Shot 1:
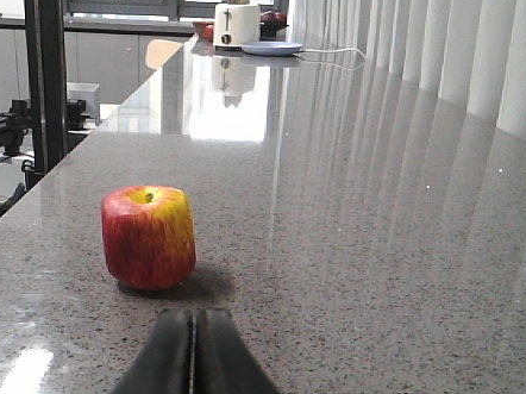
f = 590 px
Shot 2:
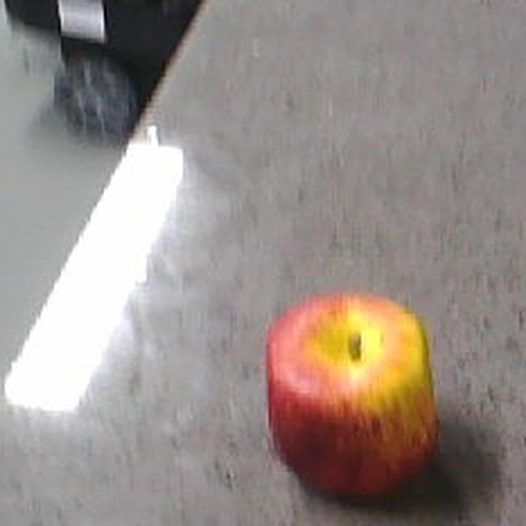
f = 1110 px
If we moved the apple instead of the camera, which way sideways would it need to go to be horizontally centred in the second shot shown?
left
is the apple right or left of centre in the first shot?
left
